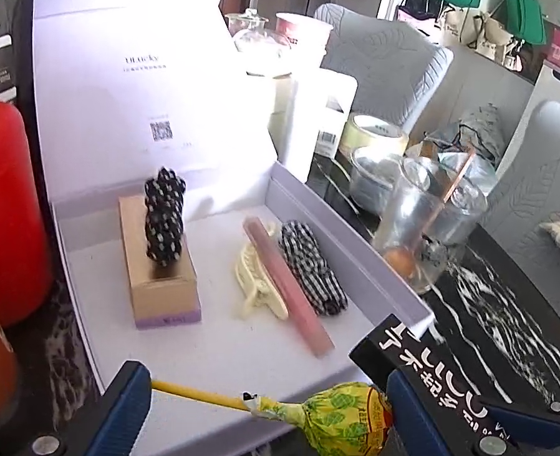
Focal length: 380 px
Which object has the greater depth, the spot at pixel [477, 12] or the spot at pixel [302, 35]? spot at pixel [477, 12]
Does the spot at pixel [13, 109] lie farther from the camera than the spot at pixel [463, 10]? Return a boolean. false
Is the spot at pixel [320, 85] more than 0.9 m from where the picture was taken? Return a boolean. false
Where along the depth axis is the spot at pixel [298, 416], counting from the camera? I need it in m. 0.104
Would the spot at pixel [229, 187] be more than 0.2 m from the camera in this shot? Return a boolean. true
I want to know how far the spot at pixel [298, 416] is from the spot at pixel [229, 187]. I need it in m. 0.293
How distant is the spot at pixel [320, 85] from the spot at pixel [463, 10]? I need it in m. 2.154
